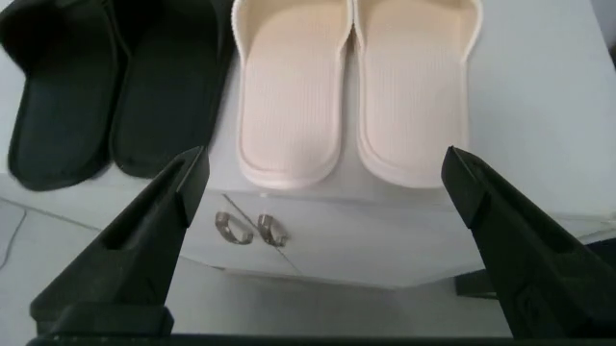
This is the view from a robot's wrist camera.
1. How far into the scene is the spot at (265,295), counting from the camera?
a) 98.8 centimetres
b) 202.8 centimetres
a
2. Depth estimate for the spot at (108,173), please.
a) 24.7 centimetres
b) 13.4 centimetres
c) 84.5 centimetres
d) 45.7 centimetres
a
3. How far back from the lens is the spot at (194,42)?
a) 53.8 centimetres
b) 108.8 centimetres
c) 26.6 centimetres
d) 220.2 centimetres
c
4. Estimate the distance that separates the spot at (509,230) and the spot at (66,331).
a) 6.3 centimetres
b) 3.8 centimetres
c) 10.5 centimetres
c
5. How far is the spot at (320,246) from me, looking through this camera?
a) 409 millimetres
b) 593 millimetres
a
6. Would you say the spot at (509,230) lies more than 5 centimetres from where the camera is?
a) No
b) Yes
b
